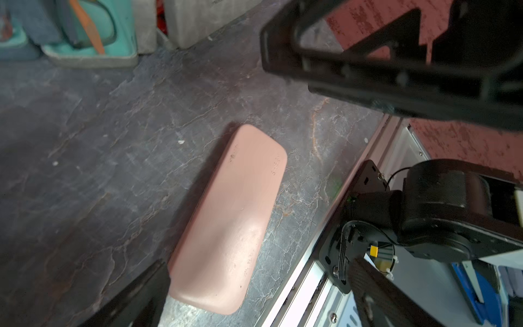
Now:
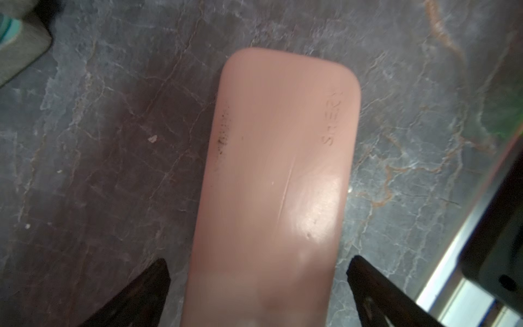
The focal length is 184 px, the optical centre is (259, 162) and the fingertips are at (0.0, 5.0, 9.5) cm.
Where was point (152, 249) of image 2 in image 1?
[156, 208]
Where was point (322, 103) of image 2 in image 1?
[273, 157]
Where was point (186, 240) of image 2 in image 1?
[182, 207]
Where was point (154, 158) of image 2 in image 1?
[178, 153]
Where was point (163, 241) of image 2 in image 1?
[167, 204]
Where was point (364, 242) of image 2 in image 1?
[277, 232]
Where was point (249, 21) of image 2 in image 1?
[247, 110]
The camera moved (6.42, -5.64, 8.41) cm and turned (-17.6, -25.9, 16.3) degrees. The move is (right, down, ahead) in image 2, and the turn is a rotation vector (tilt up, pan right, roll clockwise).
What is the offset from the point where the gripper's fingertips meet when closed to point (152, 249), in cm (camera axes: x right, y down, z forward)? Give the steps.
Same point in image 1: (156, 208)
Lens distortion: small
With the camera's turn undone = (156, 208) rotated by (17.6, 25.9, -16.3) degrees = (256, 160)
Disparity in x = 256 − 152 = 104 px
Pixels from centre = 256 − 259 = -3 px
Depth = (focal length × move right − pixels from centre × move ahead) ÷ disparity = (184 × 6.42 − (-3) × 8.41) ÷ 104 = (1181.28 − (-25.23)) ÷ 104 = 1206.51 ÷ 104 = 11.6 cm
Right of the camera ≈ -6.8 cm
Down from the camera ≈ 5.2 cm
From the fingertips = (right, down, depth) − fingertips = (-6.8, 5.2, 11.6) − (0.0, 5.0, 9.5) = (-6.8, 0.2, 2.1) cm
Is that point where the fingertips would close? no
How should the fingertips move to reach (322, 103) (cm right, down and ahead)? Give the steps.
Same point in image 1: (273, 157)
Lens distortion: small
With the camera's turn undone = (273, 157) rotated by (17.6, 25.9, -16.3) degrees = (358, 74)
Disparity in x = 358 − 322 = 36 px
Pixels from centre = 358 − 259 = 99 px
Depth = (focal length × move right − pixels from centre × move ahead) ÷ disparity = (184 × 6.42 − 99 × 8.41) ÷ 36 = (1181.28 − 832.59) ÷ 36 = 348.69 ÷ 36 = 9.7 cm
Right of the camera ≈ 3.3 cm
Down from the camera ≈ -2.9 cm
From the fingertips = (right, down, depth) − fingertips = (3.3, -2.9, 9.7) − (0.0, 5.0, 9.5) = (3.3, -7.9, 0.2) cm
Is that point where the fingertips would close? no
